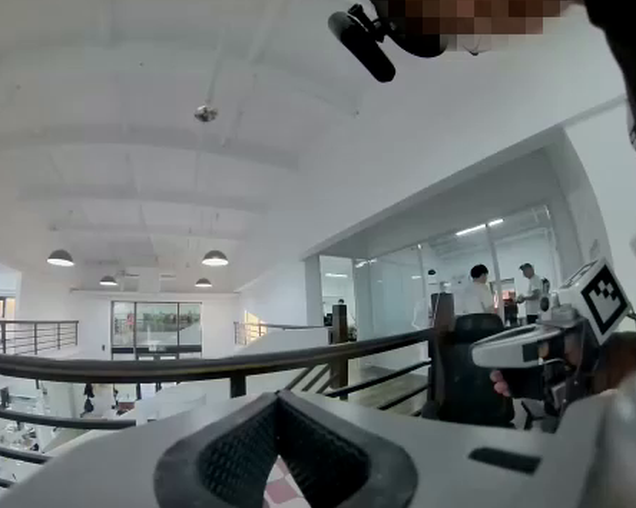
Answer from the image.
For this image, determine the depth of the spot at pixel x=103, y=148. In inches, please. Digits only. 85.0
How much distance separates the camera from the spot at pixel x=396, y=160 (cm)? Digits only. 208.4
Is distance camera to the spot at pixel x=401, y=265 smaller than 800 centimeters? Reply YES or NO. YES
